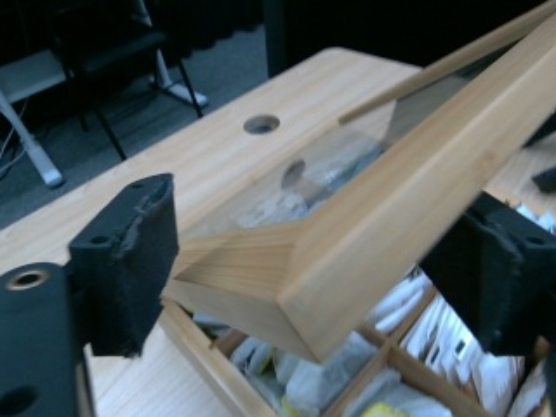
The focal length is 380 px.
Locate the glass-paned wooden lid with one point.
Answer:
[390, 216]

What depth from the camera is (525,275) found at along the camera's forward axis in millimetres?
72

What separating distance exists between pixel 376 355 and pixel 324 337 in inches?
5.92

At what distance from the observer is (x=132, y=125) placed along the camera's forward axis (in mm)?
1891

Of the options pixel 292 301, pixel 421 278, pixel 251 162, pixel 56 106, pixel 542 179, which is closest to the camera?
pixel 292 301

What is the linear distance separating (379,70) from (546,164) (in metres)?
0.28

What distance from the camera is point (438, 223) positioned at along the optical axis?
0.07m

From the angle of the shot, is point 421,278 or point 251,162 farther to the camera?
point 251,162

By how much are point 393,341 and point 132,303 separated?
161 mm

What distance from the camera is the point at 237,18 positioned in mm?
2687

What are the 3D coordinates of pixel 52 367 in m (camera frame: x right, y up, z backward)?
(-0.031, -0.022, -0.051)

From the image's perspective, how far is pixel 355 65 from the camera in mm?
613

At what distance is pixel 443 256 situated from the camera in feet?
0.31

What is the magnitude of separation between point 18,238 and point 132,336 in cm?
41.0

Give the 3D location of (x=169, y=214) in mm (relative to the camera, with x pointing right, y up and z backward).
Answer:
(-29, -2, -100)

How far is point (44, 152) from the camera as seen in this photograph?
5.799 ft

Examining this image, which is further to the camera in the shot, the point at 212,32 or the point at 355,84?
the point at 212,32

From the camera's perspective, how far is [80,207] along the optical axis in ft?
1.40
